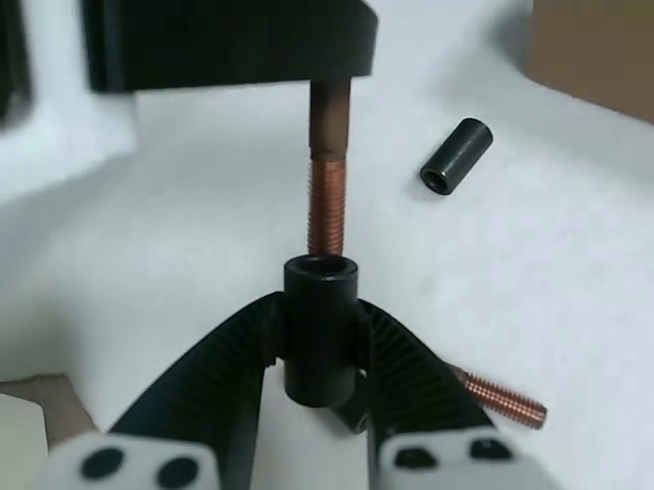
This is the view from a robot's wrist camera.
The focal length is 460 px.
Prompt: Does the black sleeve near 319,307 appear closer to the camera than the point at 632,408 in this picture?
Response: Yes

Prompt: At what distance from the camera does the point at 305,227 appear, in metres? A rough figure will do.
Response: 0.22

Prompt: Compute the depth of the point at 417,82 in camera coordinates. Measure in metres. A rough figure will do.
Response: 0.26

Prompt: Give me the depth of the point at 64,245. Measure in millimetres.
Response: 253

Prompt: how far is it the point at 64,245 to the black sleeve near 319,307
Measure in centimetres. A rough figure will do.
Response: 20

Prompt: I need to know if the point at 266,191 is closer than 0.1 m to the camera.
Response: No

